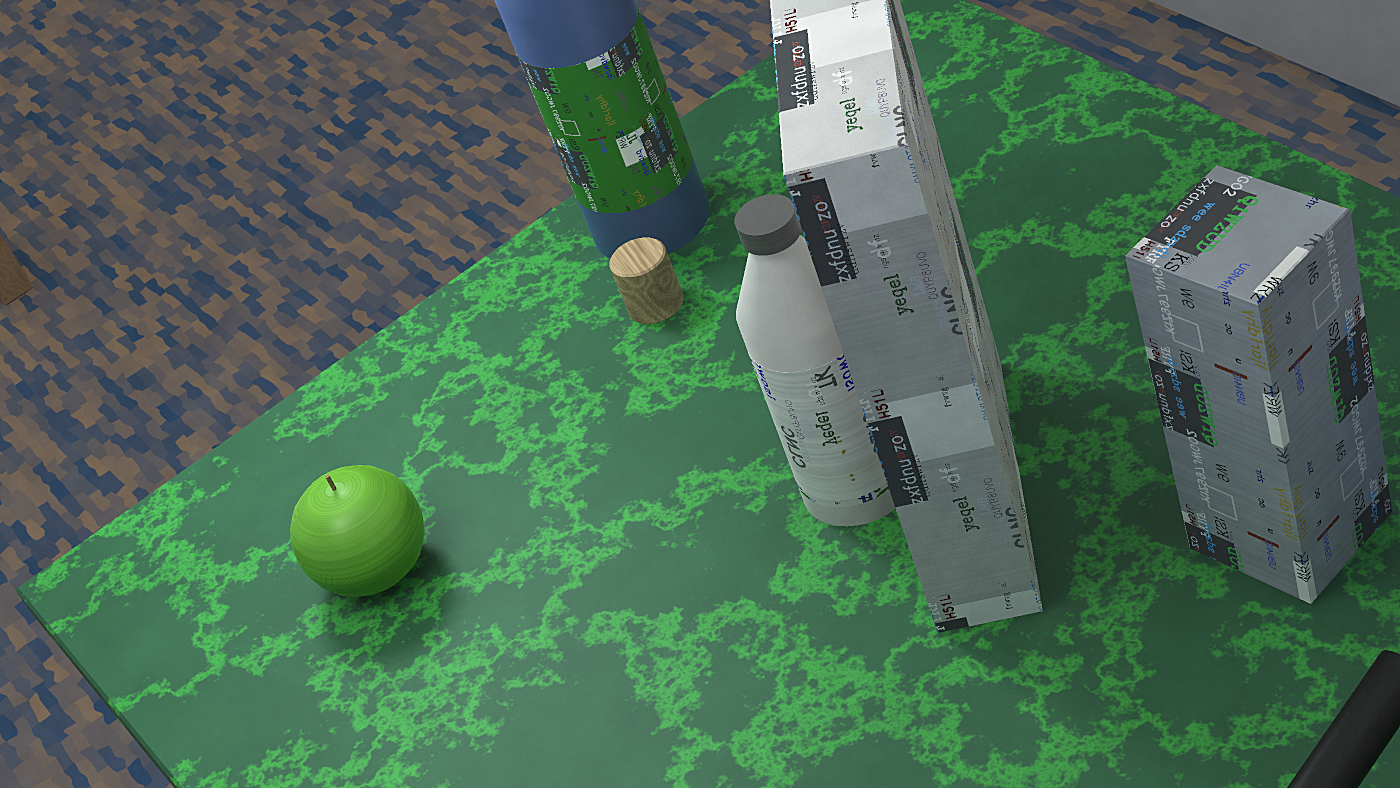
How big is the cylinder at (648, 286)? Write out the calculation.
True size ≈ 5.0 cm
Edge pixels: (631, 241), (662, 320)
Size in pixels = √((662 − 631)² + (320 − 241)²) = 85 px
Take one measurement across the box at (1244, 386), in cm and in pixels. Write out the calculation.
True size ≈ 9.7 cm
Edge pixels: (1157, 399), (1371, 369)
Size in pixels = √((1371 − 1157)² + (399 − 369)²) = 216 px
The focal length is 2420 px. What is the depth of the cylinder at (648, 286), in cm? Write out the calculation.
Distance from the camera = focal length × true size / size in pixels = 2420 × 5.0 / 85 = 142.4 cm
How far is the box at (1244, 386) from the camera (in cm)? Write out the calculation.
Distance from the camera = focal length × true size / size in pixels = 2420 × 9.7 / 216 = 108.7 cm
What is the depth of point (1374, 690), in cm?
95.2
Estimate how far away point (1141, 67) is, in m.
2.93
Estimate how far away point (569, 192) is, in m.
3.08
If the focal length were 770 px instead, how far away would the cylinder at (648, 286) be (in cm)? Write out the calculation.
Distance from the camera = focal length × true size / size in pixels = 770 × 5.0 / 85 = 45.3 cm
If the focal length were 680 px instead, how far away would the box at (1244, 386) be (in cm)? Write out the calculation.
Distance from the camera = focal length × true size / size in pixels = 680 × 9.7 / 216 = 30.5 cm
